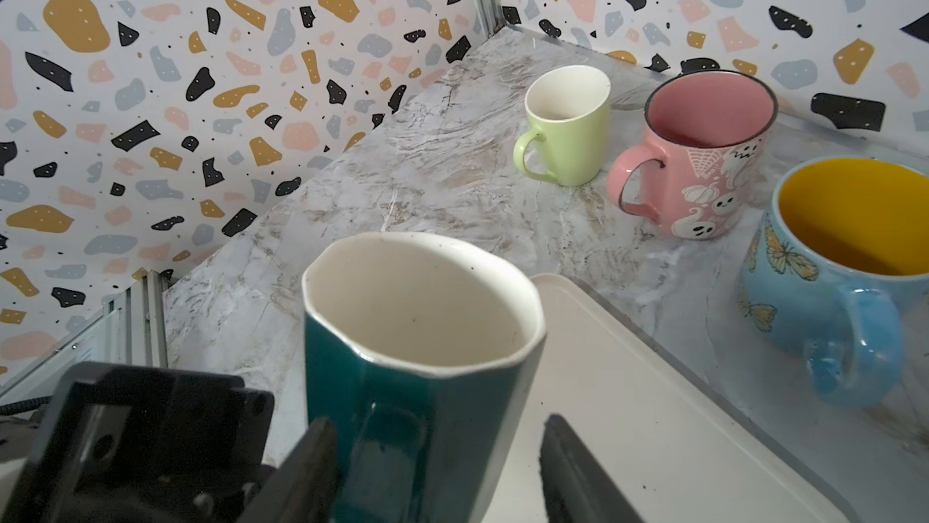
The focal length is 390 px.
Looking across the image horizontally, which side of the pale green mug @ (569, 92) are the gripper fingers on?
Left
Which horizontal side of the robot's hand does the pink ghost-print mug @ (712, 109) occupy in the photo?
Right
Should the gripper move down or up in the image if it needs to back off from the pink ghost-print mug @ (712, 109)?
Down
